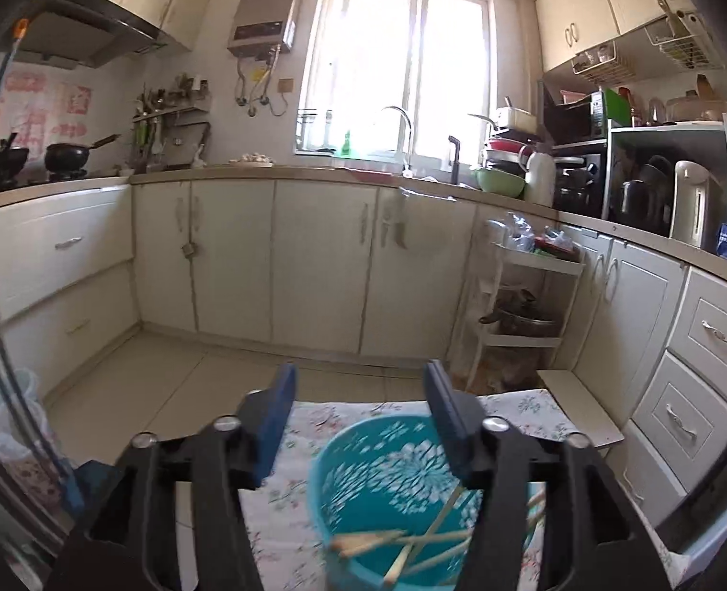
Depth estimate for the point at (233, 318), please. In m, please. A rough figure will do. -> 1.15 m
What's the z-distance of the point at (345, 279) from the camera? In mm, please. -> 1083 mm
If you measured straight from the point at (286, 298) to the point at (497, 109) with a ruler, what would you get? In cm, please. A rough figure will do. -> 140 cm
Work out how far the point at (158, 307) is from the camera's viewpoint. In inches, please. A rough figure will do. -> 45 in
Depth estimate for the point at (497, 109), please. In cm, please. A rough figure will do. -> 119 cm
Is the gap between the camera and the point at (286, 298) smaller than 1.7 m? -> Yes
